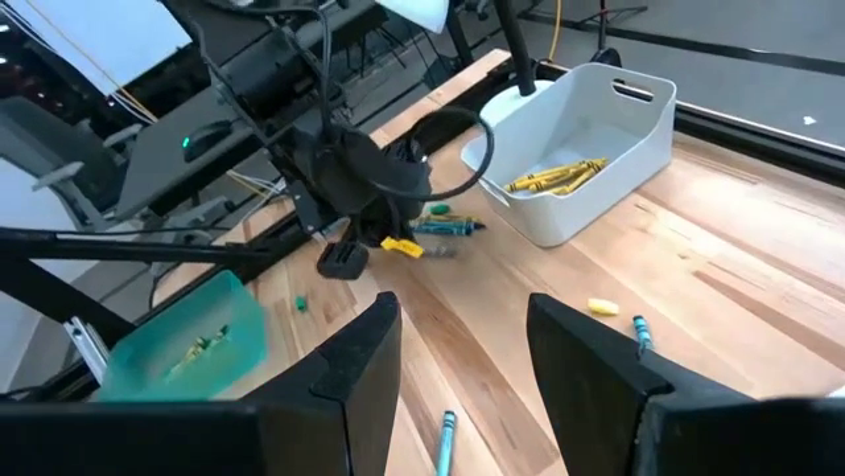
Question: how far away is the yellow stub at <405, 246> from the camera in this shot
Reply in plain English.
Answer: It's about 48.7 centimeters away.

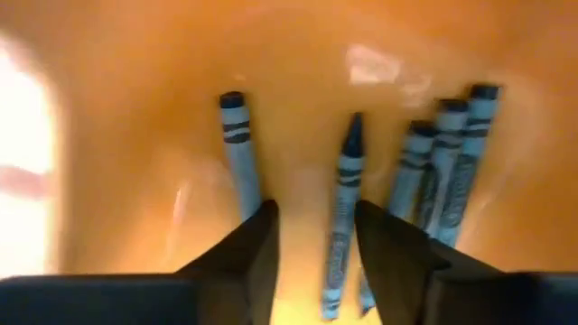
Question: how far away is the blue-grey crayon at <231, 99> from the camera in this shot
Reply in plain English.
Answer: It's about 9.2 centimeters away.

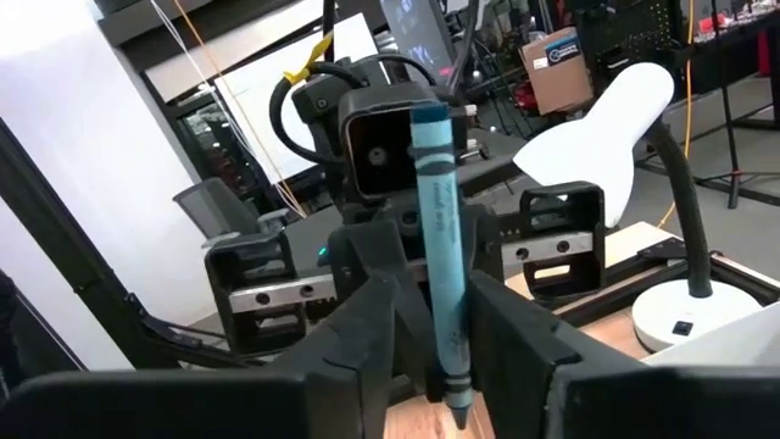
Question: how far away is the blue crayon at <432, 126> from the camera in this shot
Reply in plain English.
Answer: It's about 8.5 centimeters away.

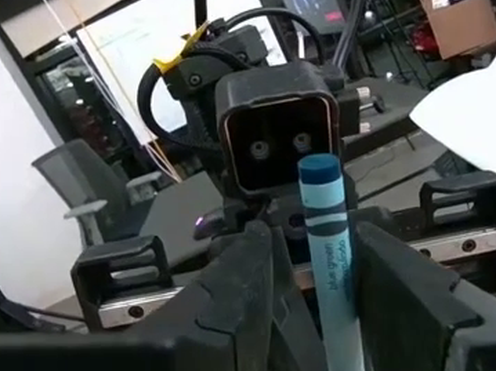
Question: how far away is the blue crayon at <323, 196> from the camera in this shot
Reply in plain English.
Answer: It's about 8.9 centimeters away.

